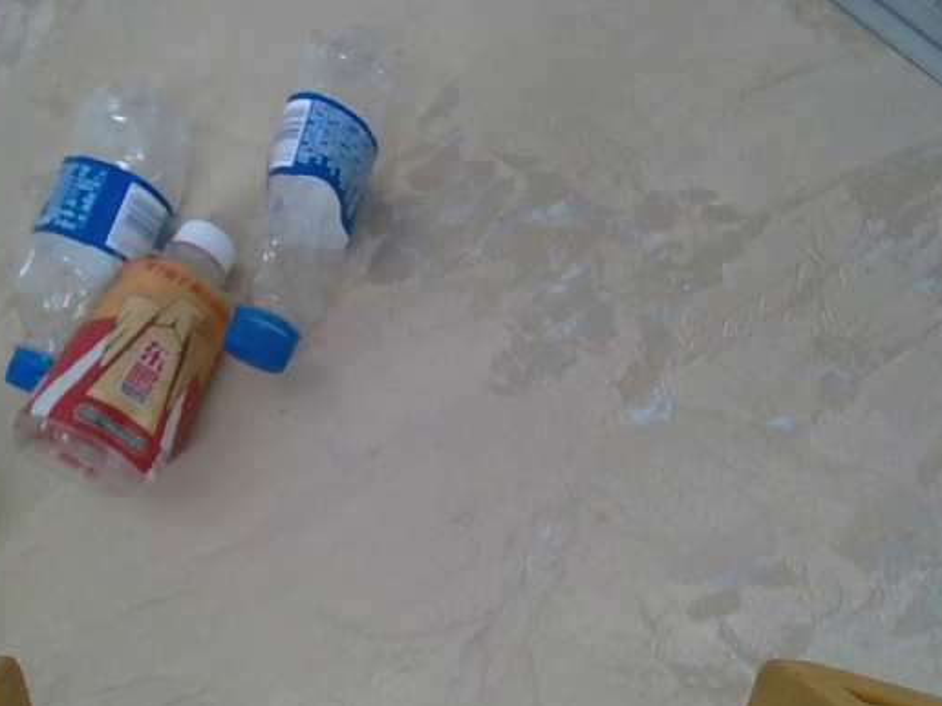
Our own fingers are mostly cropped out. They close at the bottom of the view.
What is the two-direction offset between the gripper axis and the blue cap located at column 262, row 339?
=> To center the blue cap located at column 262, row 339 on the tool axis, the gripper moves 2.1 inches left and 1.1 inches down.
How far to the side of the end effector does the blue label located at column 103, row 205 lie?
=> Relative to the jaws, the side-to-side position of the blue label located at column 103, row 205 is 5.3 inches left.
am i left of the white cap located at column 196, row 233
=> No.
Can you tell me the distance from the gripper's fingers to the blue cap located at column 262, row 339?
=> Measured at the fingertips, my distance to the blue cap located at column 262, row 339 is 9.0 inches.
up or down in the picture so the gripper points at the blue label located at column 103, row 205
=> In the wrist camera frame, the gripper points at the blue label located at column 103, row 205 by going up.
